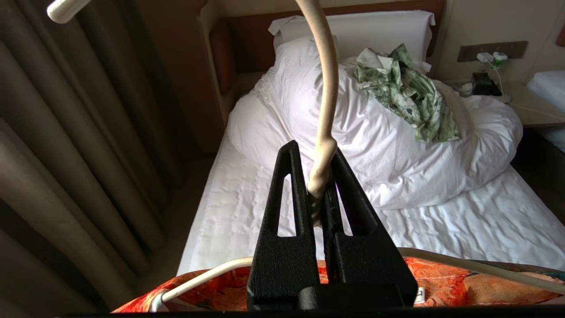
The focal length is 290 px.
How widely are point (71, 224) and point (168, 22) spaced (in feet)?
3.590

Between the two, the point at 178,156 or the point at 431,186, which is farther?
the point at 178,156

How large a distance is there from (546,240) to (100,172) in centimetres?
180.0

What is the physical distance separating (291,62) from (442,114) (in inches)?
21.22

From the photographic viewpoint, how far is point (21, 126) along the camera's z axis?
1.236 metres

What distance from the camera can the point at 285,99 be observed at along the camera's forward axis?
1058mm

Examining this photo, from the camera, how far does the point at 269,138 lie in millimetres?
1144

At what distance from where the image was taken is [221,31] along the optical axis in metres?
1.420

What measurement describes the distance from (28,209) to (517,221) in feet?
5.878

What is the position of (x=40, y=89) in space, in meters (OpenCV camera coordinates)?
(-1.108, -0.340, 1.301)

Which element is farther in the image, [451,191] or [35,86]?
[35,86]

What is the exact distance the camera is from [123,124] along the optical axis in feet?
5.325

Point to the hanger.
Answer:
(324, 111)

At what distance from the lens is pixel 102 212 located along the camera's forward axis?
4.556 feet

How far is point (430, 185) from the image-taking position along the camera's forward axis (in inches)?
36.07

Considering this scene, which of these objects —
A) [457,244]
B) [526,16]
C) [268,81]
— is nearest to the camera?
[457,244]

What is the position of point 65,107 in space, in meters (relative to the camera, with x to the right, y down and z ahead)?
(-1.031, -0.271, 1.356)

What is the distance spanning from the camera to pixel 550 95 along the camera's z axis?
151.6 centimetres
